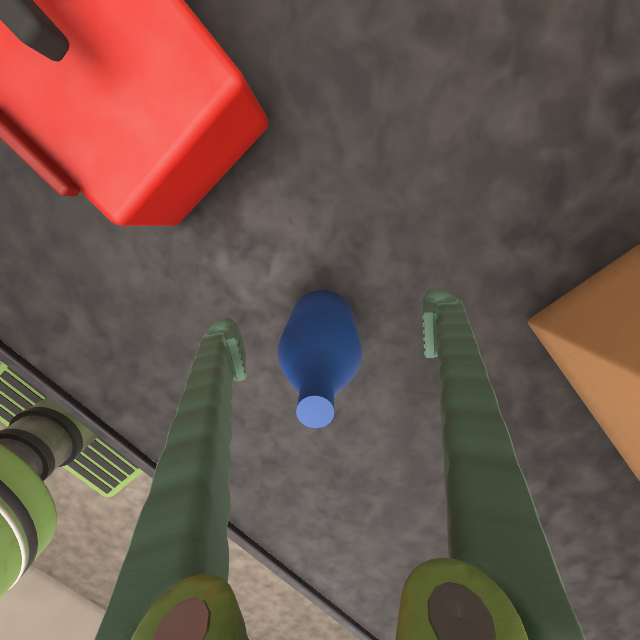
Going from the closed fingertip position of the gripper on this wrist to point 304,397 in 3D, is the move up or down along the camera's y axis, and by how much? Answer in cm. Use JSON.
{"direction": "down", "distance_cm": 5.0}

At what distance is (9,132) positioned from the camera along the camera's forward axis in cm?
23.8

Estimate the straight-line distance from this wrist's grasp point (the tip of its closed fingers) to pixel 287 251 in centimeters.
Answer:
19.7

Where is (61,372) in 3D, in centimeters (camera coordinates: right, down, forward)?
(-41.2, 8.4, 46.4)

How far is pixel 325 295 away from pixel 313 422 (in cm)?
19.4

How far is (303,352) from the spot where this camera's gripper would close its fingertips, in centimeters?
4.2

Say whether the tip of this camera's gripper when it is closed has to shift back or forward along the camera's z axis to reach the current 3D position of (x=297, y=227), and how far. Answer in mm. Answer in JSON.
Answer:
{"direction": "forward", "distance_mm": 151}

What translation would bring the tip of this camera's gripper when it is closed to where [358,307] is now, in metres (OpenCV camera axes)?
(0.047, -0.024, 0.182)

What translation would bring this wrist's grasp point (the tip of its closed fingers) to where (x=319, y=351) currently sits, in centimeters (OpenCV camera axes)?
(-0.9, 2.2, 2.4)

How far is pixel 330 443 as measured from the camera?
49.0 centimetres

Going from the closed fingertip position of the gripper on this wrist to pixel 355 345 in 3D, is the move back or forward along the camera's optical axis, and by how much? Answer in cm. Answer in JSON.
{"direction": "forward", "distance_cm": 5.9}

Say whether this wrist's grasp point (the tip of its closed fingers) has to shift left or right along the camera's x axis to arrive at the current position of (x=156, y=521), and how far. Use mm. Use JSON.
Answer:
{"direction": "left", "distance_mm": 49}

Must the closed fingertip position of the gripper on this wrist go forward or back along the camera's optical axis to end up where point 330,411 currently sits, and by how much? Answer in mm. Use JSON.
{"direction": "back", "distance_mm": 20}

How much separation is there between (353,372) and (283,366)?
7.0 centimetres

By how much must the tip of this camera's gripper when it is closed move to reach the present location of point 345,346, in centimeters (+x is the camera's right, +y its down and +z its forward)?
(1.6, 1.9, 4.2)

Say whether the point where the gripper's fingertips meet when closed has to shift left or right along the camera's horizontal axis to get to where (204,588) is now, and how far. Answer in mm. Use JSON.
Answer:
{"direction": "left", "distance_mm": 30}

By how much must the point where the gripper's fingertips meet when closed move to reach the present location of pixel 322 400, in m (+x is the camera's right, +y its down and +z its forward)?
(-0.006, 0.052, -0.023)

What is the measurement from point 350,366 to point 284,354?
65mm

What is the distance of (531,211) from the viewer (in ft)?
1.214

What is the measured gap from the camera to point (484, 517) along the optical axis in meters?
0.062
